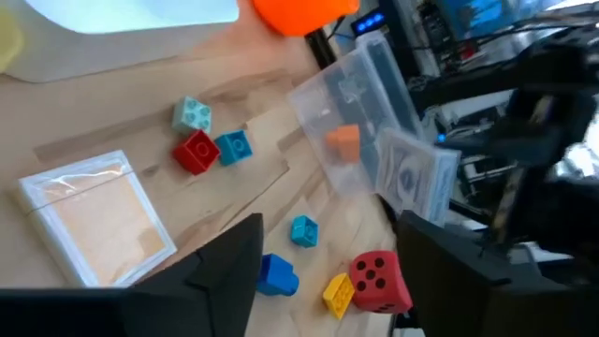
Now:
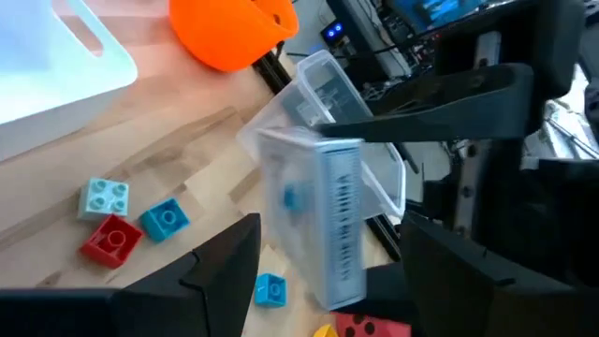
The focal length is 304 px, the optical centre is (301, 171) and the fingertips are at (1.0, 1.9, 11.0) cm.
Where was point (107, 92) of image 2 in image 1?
[218, 23]
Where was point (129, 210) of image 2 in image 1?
[211, 130]
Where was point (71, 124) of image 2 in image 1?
[176, 47]
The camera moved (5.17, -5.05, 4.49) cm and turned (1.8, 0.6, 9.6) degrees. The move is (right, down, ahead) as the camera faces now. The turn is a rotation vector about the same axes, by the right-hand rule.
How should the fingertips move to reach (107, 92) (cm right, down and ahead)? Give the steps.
Match in image 1: (218, 23)
Lens distortion: small
Without the rotation = (218, 23) rotated by (-1.8, -0.6, -9.6) degrees = (193, 50)
Parallax in x = 193 − 107 = 86 px
Pixels from centre = 193 − 301 = -108 px
Depth = (focal length × move right − pixels from centre × move ahead) ÷ parallax = (304 × 5.17 − (-108) × 4.49) ÷ 86 = (1571.68 − (-484.92)) ÷ 86 = 2056.6 ÷ 86 = 23.9 cm
Right of the camera ≈ -15.5 cm
Down from the camera ≈ -6.4 cm
Offset = (right, down, depth) − fingertips = (-15.5, -6.4, 23.9) − (1.0, 1.9, 11.0) = (-16.5, -8.3, 12.9) cm
Between the fingers? no
